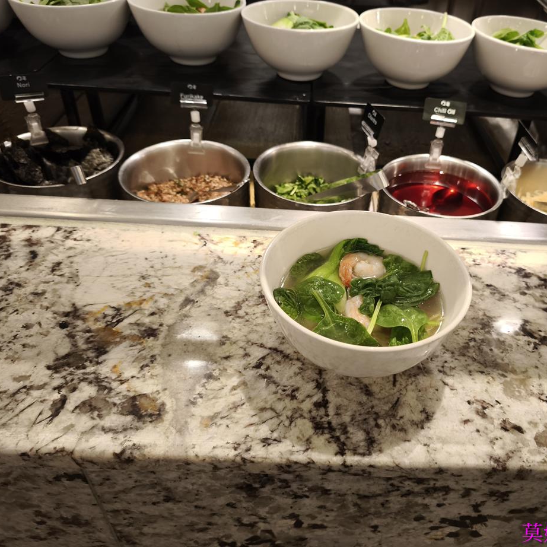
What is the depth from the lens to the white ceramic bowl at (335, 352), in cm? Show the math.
Opposite edges: (262, 290), (472, 290)
Physical size across the view ~ 17.3 cm
Apparent size = 472 - 262 = 210 px
Focal length ~ 480 px
Distance = focal length * physical size / apparent size = 480 * 17.3 / 210 = 39.5 cm
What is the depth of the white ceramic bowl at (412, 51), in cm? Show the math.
Opposite edges: (360, 33), (474, 33)
Physical size across the view ~ 16.6 cm
Apparent size = 474 - 360 = 114 px
Distance = focal length * physical size / apparent size = 480 * 16.6 / 114 = 69.9 cm
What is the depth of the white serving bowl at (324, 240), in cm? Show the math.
Opposite edges: (262, 292), (472, 292)
Physical size across the view ~ 17.4 cm
Apparent size = 472 - 262 = 210 px
Distance = focal length * physical size / apparent size = 480 * 17.4 / 210 = 39.8 cm
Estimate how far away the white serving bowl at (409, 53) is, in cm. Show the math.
Opposite edges: (361, 36), (474, 36)
Physical size across the view ~ 16.4 cm
Apparent size = 474 - 361 = 113 px
Distance = focal length * physical size / apparent size = 480 * 16.4 / 113 = 69.7 cm
